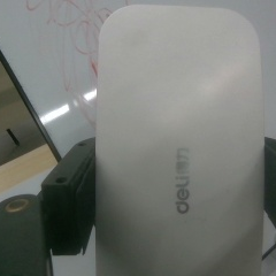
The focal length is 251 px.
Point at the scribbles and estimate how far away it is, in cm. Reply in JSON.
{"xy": [74, 47], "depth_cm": 17.5}
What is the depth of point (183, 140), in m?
0.09
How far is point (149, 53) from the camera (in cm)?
9.3
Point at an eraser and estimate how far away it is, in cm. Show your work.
Location: (181, 143)
Edges: (97, 140), (264, 140)
Size in the image = 264 - 97 = 167 px
Physical size ≈ 6.1 cm
Distance = focal length * physical size / size in the image = 251 * 6.1 / 167 = 9.2 cm
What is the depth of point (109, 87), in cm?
9.1
